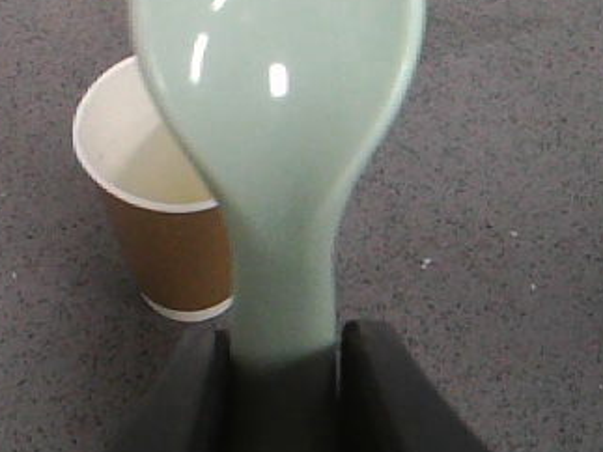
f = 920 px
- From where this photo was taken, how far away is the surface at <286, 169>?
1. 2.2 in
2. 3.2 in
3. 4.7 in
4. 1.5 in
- 3
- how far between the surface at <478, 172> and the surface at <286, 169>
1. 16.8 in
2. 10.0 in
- 1
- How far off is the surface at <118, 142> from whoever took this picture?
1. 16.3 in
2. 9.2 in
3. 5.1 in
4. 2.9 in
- 1
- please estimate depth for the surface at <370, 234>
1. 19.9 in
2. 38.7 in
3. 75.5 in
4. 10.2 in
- 1
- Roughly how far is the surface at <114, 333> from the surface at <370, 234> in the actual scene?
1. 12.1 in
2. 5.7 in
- 2
